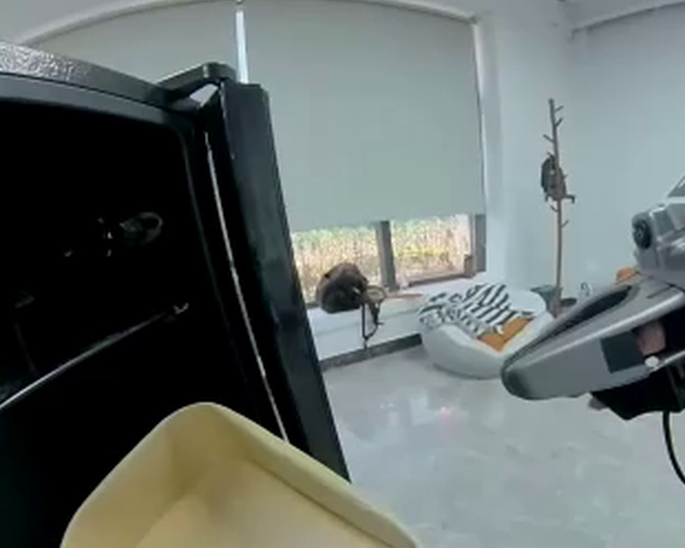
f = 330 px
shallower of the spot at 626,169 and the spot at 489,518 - the spot at 489,518
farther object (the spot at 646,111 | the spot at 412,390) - the spot at 646,111
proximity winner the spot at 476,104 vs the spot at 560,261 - the spot at 560,261
